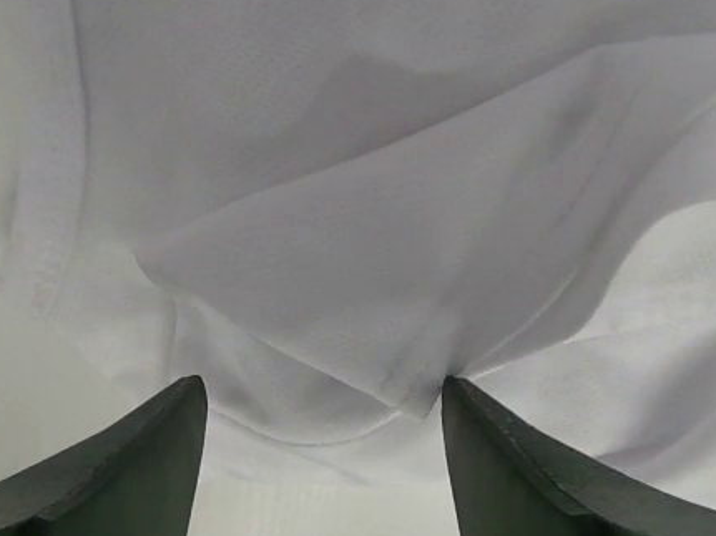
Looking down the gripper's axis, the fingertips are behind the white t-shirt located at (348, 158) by 28 millimetres.
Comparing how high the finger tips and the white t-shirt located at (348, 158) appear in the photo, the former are lower.
